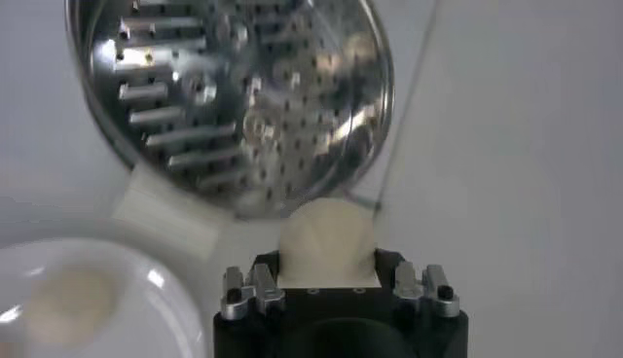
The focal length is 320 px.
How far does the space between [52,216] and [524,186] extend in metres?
0.858

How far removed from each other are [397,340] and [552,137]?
0.865 meters

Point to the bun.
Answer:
(328, 243)

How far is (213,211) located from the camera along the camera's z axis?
0.272 m

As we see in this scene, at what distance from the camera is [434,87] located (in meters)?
0.644

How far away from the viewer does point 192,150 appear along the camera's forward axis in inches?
12.20

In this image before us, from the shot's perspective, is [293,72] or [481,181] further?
[481,181]

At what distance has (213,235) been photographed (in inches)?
10.74

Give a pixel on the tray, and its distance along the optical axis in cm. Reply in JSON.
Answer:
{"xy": [234, 98], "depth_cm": 33.3}

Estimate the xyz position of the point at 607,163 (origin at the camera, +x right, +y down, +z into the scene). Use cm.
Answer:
(77.4, -5.6, 83.5)

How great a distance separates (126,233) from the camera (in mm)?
404

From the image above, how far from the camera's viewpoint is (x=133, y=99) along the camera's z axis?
289 mm

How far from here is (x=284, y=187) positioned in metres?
0.346

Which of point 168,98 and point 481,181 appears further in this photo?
point 481,181

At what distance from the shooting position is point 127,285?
387 mm

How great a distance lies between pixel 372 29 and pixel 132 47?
0.805ft

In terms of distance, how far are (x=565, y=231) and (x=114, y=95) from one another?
0.948 metres

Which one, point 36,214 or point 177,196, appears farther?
point 36,214

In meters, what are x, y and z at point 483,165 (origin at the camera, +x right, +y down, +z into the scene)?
(0.356, -0.040, 0.671)
